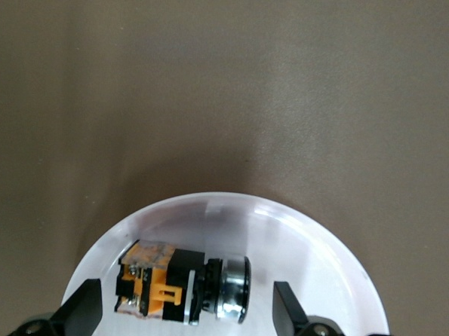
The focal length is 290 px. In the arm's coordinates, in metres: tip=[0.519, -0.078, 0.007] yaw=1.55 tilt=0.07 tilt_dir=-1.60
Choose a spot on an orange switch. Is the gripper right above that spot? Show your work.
Orange switch: pixel (178, 291)
Where the gripper would land: (190, 288)
Gap right in the image ≈ -0.003 m
Gap up in the image ≈ 0.008 m
Image right, in the arm's axes = (cos(yaw), sin(yaw)) = (cos(1.55), sin(1.55)) = (0.021, 1.000)
Image up, in the arm's axes = (-sin(yaw), cos(yaw)) = (-1.000, 0.021)
Move = gap right × image right + gap up × image up = -0.003 × (0.021, 1.000) + 0.008 × (-1.000, 0.021) = (-0.008, -0.003) m
Target = tip + move = (0.519, -0.078) + (-0.008, -0.003) = (0.511, -0.081) m
Length of the move = √((-0.008)² + (-0.003)²) = 0.009 m
Lined up (within 0.02 m)? 0.009 < 0.02, so yes
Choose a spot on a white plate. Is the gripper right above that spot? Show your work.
White plate: pixel (305, 248)
Where the gripper would land: (190, 288)
Gap right in the image ≈ 0.066 m
Gap up in the image ≈ 0.020 m
Image right, in the arm's axes = (cos(yaw), sin(yaw)) = (cos(1.55), sin(1.55)) = (0.021, 1.000)
Image up, in the arm's axes = (-sin(yaw), cos(yaw)) = (-1.000, 0.021)
Move = gap right × image right + gap up × image up = 0.066 × (0.021, 1.000) + 0.020 × (-1.000, 0.021) = (-0.019, 0.066) m
Target = tip + move = (0.519, -0.078) + (-0.019, 0.066) = (0.500, -0.012) m
Length of the move = √((-0.019)² + 0.066²) = 0.069 m
Lined up (within 0.02 m)? 0.069 ≥ 0.02, so no
